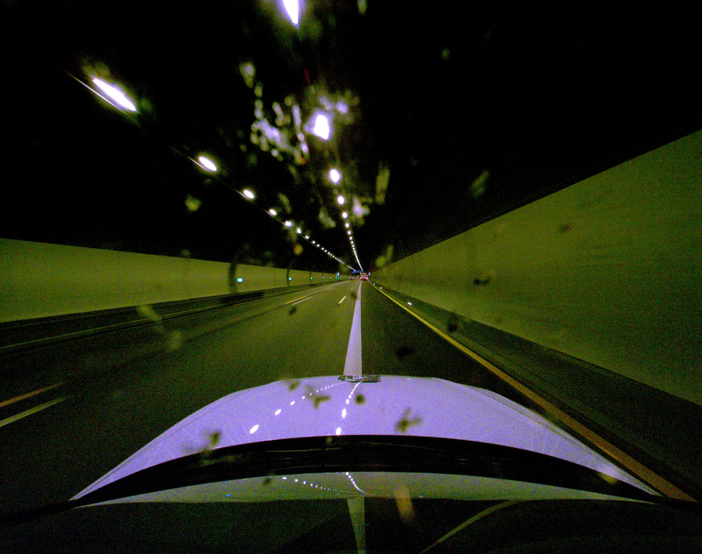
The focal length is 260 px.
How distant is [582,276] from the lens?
4608 mm

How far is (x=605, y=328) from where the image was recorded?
4048mm

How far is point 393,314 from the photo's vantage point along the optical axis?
10.8m

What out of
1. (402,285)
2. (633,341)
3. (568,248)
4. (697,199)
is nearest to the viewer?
(697,199)

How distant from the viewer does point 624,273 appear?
12.7 feet

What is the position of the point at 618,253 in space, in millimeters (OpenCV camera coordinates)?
(3971, -334, 3972)

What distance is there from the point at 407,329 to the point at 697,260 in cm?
544

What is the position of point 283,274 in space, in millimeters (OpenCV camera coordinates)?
(-12019, -147, 43707)

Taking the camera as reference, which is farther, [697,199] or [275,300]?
[275,300]

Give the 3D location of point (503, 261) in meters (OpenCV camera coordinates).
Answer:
(4.03, -0.38, 7.16)

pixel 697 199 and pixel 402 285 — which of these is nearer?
pixel 697 199

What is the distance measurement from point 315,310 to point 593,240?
9792mm

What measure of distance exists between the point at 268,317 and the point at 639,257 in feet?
31.9

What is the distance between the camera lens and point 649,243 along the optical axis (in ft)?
11.6

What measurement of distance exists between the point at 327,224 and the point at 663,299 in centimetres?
3144

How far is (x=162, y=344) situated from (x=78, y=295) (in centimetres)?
1015

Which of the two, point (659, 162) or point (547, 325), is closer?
point (659, 162)

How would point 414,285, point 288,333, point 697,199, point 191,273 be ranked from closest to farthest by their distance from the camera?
point 697,199
point 288,333
point 414,285
point 191,273

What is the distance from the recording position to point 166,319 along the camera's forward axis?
385 inches

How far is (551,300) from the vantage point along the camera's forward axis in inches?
208

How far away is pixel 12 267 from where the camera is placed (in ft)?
31.9

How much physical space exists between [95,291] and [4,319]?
349 cm

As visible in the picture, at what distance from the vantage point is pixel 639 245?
3.67 meters
